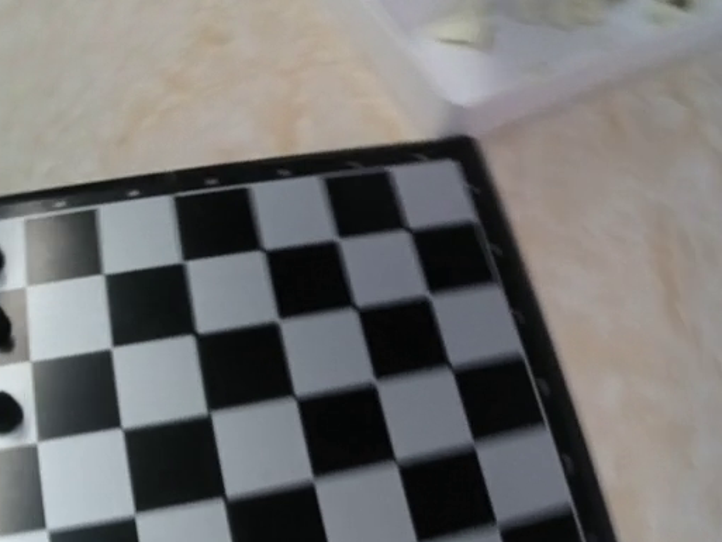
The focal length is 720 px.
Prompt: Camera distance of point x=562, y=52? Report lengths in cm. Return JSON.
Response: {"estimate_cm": 39.4}

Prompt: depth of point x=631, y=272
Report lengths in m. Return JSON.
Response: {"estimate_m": 0.335}

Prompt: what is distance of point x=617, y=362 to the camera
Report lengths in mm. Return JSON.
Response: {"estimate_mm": 312}

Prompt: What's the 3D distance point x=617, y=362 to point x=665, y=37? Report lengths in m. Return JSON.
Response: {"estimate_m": 0.189}

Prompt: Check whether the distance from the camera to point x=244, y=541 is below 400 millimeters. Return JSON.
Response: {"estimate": true}

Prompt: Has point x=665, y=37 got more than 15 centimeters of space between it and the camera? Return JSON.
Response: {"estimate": true}

